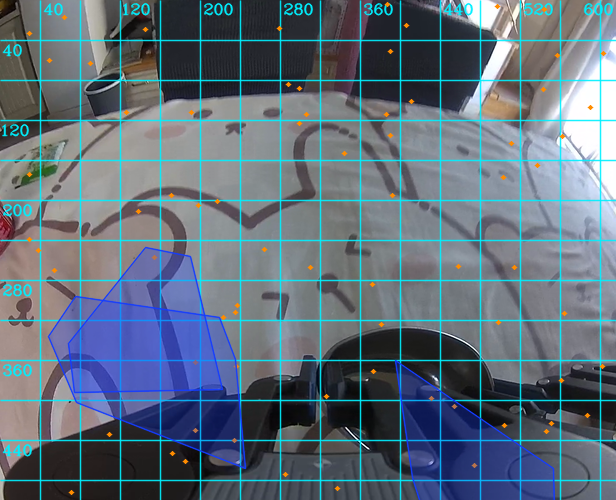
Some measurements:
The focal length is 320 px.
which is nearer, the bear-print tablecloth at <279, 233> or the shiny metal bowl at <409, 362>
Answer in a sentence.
Between the bear-print tablecloth at <279, 233> and the shiny metal bowl at <409, 362>, the one closer to the camera is the shiny metal bowl.
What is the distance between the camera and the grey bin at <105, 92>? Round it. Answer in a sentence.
From the lens, the grey bin at <105, 92> is about 53 inches away.
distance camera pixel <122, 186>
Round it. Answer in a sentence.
The z-distance from the camera to pixel <122, 186> is 11 inches.
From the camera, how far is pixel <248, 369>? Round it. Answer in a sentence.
Pixel <248, 369> sits 8 inches from the camera.
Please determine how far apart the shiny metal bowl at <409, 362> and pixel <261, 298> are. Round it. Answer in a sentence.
distance from the shiny metal bowl at <409, 362> to pixel <261, 298> is roughly 5 inches
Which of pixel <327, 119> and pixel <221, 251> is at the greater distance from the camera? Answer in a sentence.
Between pixel <327, 119> and pixel <221, 251>, the one lying at greater depth is pixel <327, 119>.
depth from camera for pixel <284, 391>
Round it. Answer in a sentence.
Along the camera's viewing axis, pixel <284, 391> is 4 inches out.
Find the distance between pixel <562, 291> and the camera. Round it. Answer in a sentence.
The depth of pixel <562, 291> is 12 inches.
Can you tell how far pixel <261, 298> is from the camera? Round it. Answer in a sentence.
Pixel <261, 298> appears at a camera distance of 10 inches.
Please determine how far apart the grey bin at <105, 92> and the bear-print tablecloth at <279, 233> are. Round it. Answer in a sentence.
As the crow flies, the grey bin at <105, 92> to the bear-print tablecloth at <279, 233> is 68 inches.
